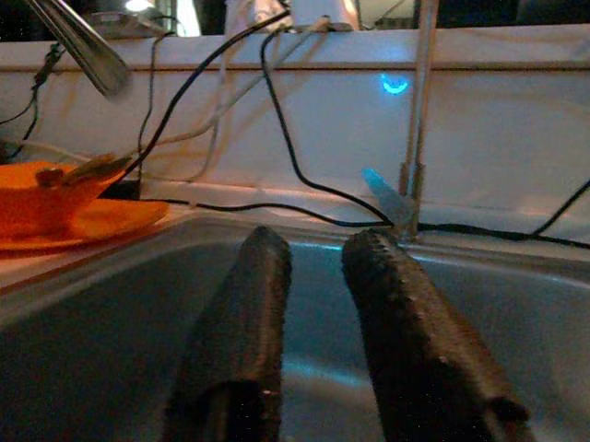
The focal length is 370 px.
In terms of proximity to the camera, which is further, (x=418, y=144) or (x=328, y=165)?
(x=328, y=165)

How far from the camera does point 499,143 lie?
433mm

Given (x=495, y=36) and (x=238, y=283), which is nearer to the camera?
(x=238, y=283)

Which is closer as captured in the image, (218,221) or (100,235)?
(100,235)

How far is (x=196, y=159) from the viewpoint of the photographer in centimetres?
55.3

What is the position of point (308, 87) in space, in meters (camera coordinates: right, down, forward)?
(0.021, -0.171, 0.483)

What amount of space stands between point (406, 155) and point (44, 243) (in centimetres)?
38.1

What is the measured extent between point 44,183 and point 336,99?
1.108 feet

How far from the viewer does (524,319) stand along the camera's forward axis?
1.181ft

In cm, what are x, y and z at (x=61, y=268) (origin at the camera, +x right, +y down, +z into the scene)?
(-19.3, 4.4, 30.6)

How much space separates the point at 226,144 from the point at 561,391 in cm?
48.2

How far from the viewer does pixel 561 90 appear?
40.5 cm

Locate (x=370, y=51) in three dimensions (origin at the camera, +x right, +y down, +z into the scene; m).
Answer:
(0.093, -0.196, 0.433)

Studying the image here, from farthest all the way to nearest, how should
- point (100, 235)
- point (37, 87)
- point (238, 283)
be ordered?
point (37, 87) → point (100, 235) → point (238, 283)

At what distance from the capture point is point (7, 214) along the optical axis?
34.5cm

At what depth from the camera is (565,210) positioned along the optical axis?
0.40 m

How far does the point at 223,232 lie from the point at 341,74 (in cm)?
25.0

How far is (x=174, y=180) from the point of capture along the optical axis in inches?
22.66

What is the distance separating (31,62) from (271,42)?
41.2cm

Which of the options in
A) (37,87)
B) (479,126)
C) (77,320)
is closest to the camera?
(77,320)

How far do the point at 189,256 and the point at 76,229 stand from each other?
0.13 metres

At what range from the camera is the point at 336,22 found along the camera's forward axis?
421 mm

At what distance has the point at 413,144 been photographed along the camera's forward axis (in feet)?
1.34
